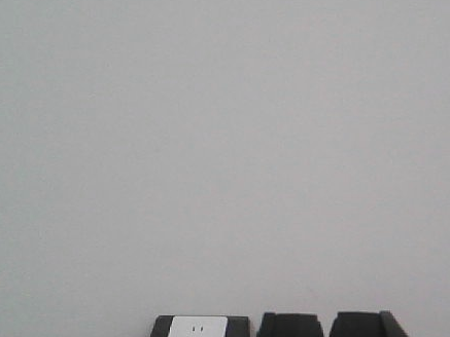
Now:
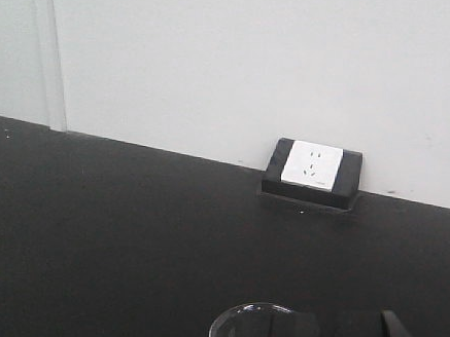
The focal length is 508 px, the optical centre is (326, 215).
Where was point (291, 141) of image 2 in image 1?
[170, 317]
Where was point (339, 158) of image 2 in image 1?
[224, 328]
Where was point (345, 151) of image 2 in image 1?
[229, 318]
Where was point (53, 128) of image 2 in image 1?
out of view
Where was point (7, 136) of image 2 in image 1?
out of view
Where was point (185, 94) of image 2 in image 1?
[46, 286]
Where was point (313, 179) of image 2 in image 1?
out of view
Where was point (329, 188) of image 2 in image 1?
out of view
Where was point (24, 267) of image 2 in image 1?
out of view
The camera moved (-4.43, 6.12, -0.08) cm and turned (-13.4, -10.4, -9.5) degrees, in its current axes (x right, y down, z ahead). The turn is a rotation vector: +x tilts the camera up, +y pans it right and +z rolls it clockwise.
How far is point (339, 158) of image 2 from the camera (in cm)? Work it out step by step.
In image 1: (224, 328)
Lens distortion: small
With the camera's turn undone = (224, 328) rotated by (13.4, 10.4, 9.5) degrees = (312, 196)
Disparity in y = 196 − 158 = 38 px
Pixels from centre = 196 − 215 = -19 px
Depth = (focal length × move down − pixels from centre × move ahead) / disparity = (508 × 6.12 − (-19) × (-0.08)) / 38 = (3108.96 − 1.52) / 38 = 3107.44 / 38 = 81.8 cm
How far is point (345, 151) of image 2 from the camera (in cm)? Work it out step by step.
In image 1: (229, 318)
Lens distortion: small
With the camera's turn undone = (229, 318) rotated by (13.4, 10.4, 9.5) degrees = (318, 188)
Disparity in y = 188 − 151 = 37 px
Pixels from centre = 188 − 215 = -27 px
Depth = (focal length × move down − pixels from centre × move ahead) / disparity = (508 × 6.12 − (-27) × (-0.08)) / 37 = (3108.96 − 2.16) / 37 = 3106.8 / 37 = 84.0 cm
